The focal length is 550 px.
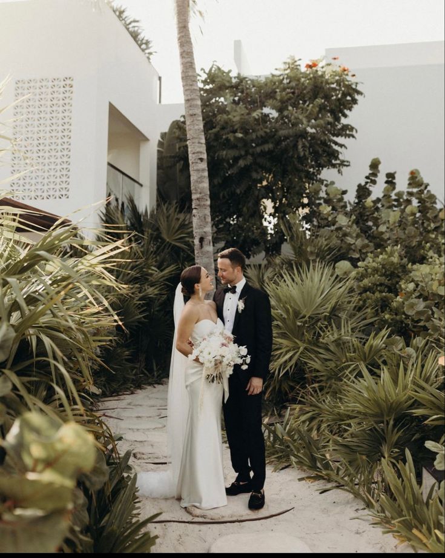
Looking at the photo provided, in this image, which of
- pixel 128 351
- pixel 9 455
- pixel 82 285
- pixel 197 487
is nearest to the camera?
pixel 9 455

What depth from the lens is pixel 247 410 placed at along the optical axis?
183 inches

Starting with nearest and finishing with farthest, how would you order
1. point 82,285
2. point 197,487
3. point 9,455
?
point 9,455 → point 82,285 → point 197,487

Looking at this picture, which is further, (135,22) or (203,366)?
(135,22)

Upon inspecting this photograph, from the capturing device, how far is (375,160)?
12.3 m

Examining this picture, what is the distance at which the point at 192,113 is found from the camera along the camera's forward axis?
8.73 meters

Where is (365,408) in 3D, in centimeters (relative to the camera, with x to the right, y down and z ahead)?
(127, 115, 492)

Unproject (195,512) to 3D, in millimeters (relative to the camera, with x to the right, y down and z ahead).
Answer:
(-210, 1839, 4367)

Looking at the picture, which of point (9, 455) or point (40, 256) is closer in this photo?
point (9, 455)

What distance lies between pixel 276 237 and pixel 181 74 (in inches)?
188

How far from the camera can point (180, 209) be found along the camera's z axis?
559 inches

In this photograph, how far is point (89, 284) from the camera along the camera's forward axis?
3.62 m

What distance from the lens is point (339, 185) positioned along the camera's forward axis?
15.1 meters

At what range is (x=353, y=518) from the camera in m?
4.05

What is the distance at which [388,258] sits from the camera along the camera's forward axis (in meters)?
7.92

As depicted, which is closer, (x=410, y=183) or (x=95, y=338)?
(x=95, y=338)

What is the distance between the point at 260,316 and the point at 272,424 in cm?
269

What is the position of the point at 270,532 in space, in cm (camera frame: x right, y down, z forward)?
(35, 183, 399)

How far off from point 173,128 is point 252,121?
239 cm

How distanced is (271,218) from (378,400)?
874cm

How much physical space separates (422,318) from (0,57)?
30.6ft

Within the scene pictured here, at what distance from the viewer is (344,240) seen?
961 centimetres

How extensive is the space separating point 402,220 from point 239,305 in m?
6.40
